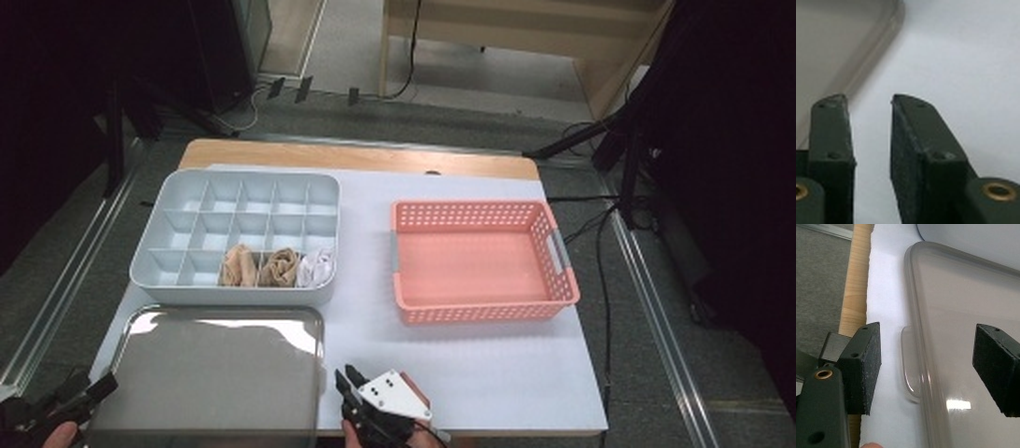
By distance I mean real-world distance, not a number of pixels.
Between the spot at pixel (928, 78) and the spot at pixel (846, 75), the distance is 1.4 inches.
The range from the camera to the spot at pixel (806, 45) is 7.6 inches.
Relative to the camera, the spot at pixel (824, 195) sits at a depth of 2.7 inches.
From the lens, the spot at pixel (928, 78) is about 6.9 inches away.
